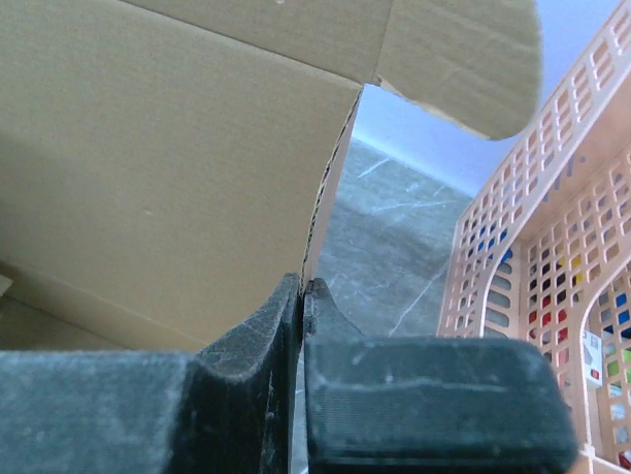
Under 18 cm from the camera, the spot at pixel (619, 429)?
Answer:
no
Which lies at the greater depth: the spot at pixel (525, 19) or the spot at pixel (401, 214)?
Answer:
spot at pixel (401, 214)
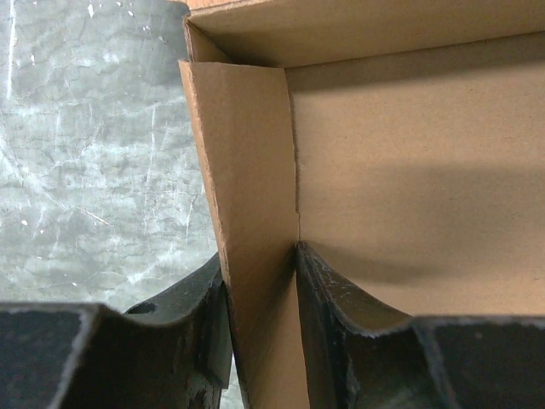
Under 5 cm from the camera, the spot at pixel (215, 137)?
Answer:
no
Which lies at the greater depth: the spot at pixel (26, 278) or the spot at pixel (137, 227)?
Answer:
spot at pixel (26, 278)
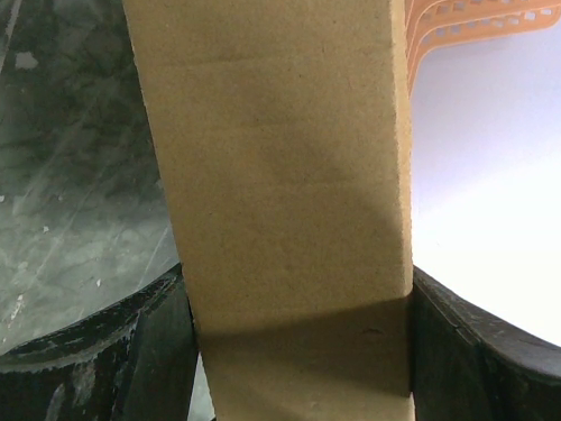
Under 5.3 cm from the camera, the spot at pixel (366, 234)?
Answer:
no
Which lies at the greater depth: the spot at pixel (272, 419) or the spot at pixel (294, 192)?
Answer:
spot at pixel (272, 419)
